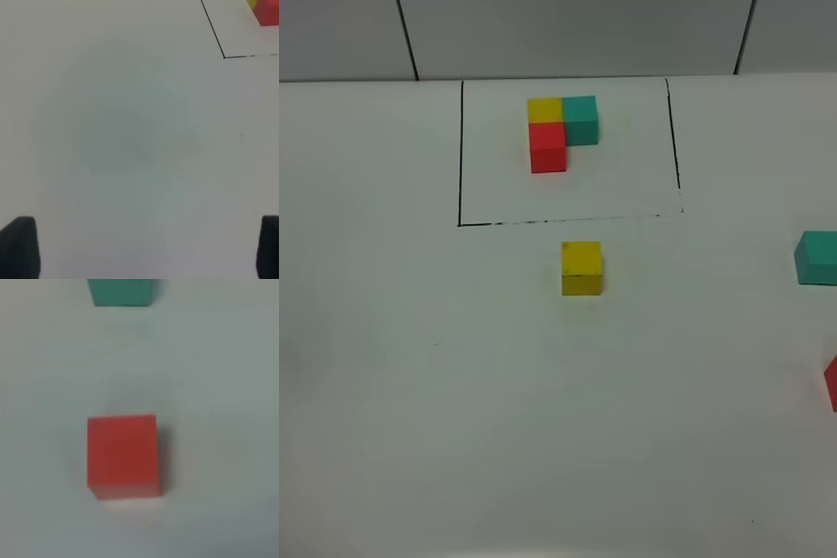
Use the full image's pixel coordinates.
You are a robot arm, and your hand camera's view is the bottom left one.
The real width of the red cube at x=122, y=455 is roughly 4.0 centimeters.
